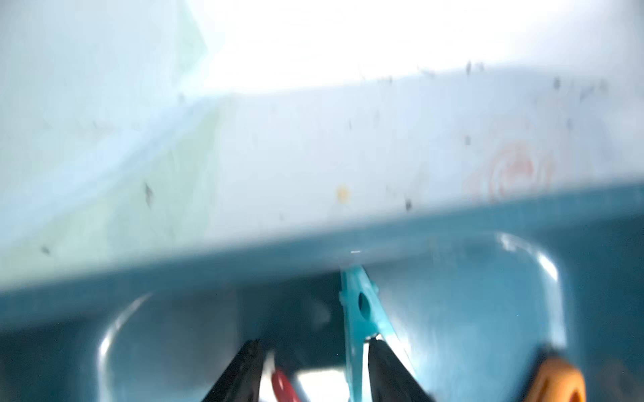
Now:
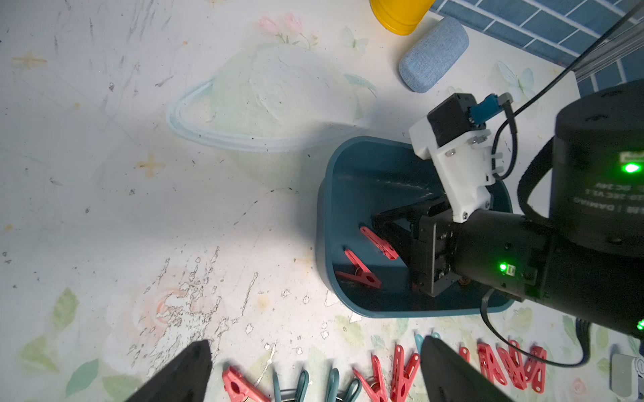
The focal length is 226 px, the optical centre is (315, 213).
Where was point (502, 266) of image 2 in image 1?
moved
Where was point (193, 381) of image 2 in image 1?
on the gripper
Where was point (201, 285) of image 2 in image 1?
out of view
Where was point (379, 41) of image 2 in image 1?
out of view
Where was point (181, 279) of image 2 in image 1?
out of view
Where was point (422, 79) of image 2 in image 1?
out of view
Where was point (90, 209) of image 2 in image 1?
out of view
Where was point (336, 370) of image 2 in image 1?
out of view
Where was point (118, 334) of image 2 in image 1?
out of view
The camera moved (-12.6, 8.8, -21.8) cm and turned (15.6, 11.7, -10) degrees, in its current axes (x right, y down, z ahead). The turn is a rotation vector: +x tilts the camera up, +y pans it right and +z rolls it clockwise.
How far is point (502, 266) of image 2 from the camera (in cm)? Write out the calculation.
In image 1: it moved, so can't triangulate
Estimated depth ≈ 15.3 cm
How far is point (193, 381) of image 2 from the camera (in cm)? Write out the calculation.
In image 1: it moves with the camera, so can't triangulate
Estimated depth ≈ 7.8 cm
